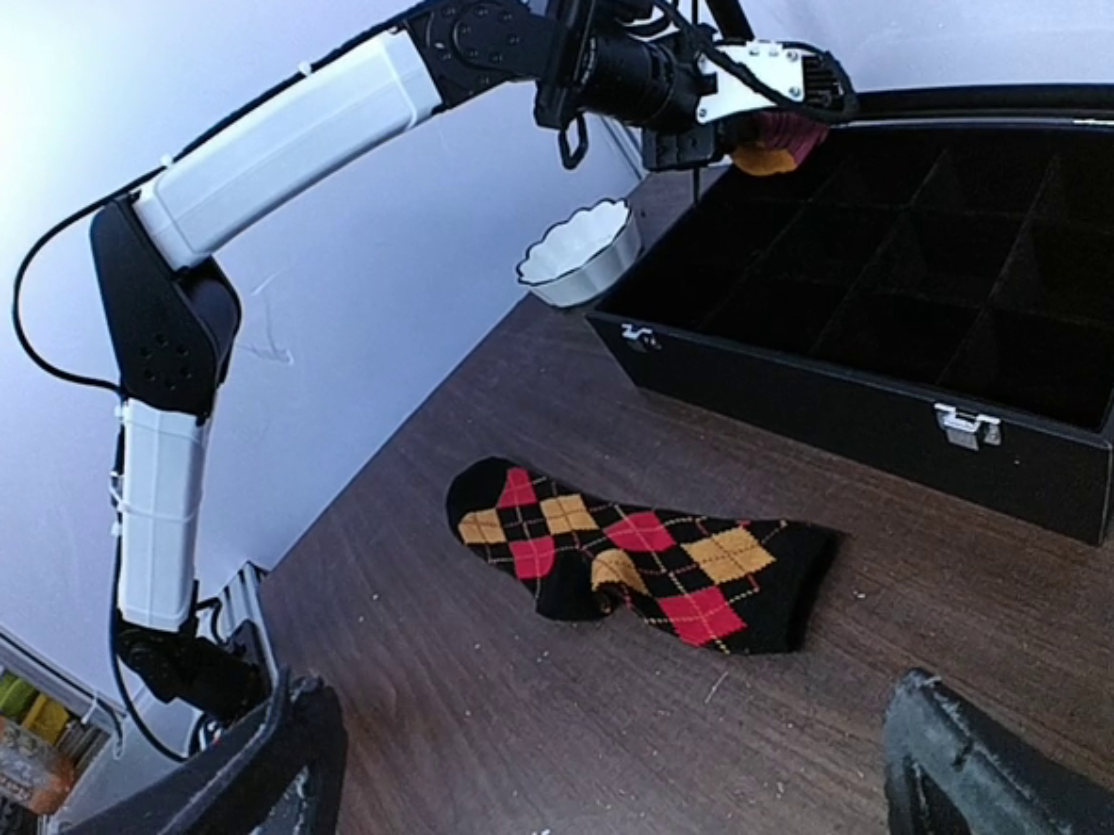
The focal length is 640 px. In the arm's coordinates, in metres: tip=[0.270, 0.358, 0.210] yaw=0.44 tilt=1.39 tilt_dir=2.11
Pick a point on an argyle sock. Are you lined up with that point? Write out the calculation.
Argyle sock: at (724, 585)
Where the gripper would land if lowered vertically: below the image
Gap right in the image ≈ -0.038 m
Gap up in the image ≈ 0.155 m
Image right, in the arm's axes = (cos(yaw), sin(yaw)) = (cos(0.44), sin(0.44)) = (0.905, 0.426)
Image up, in the arm's axes = (-sin(yaw), cos(yaw)) = (-0.426, 0.905)
Move = gap right · image right + gap up · image up = -0.038 · (0.905, 0.426) + 0.155 · (-0.426, 0.905) = (-0.100, 0.124) m
New position = tip + move = (0.270, 0.358) + (-0.100, 0.124) = (0.170, 0.482) m
Length of the move = √((-0.100)² + 0.124²) = 0.159 m
Lined up (within 0.02 m)? 0.159 ≥ 0.02, so no
